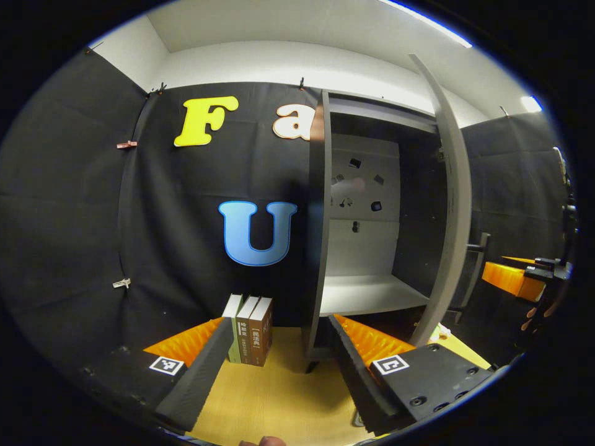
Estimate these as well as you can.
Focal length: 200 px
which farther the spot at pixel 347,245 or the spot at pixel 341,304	the spot at pixel 347,245
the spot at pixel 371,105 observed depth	0.439 m
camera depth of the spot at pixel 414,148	0.604 m
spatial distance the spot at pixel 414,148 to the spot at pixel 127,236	1.234 m
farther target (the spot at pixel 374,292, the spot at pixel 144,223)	the spot at pixel 144,223
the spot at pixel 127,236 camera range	0.620 m
